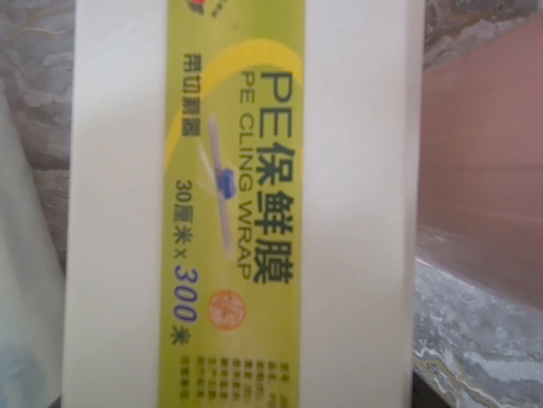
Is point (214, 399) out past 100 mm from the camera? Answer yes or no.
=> No
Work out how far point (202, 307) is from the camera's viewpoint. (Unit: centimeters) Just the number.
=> 5.9
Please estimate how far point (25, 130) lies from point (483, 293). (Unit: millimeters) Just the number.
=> 238
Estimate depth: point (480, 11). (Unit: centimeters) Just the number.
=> 15.1
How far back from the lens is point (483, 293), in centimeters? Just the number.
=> 16.2
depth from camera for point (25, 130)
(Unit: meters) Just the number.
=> 0.126
